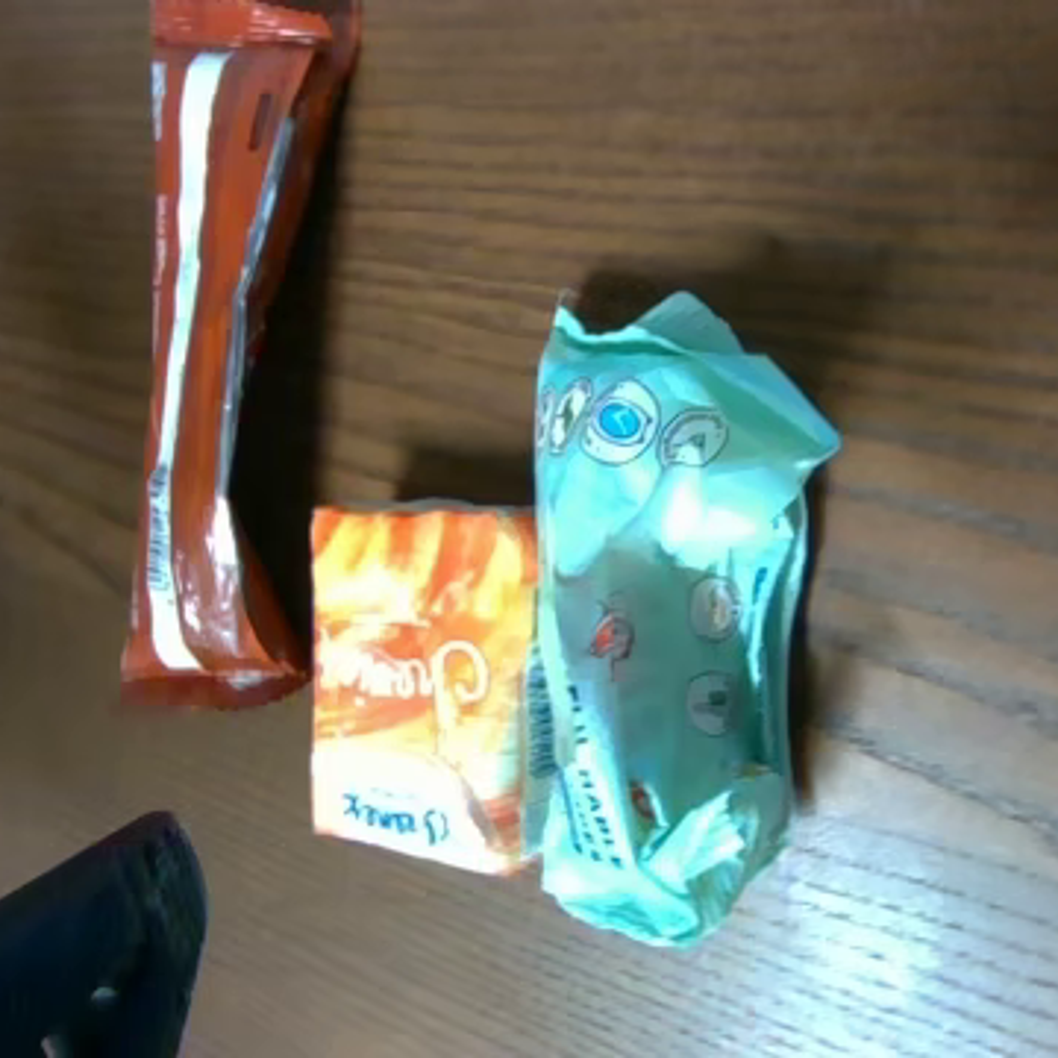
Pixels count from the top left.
Q1. Okay, and how long is the packet at pixel (683, 439) (mm)? Number only.
A1. 110

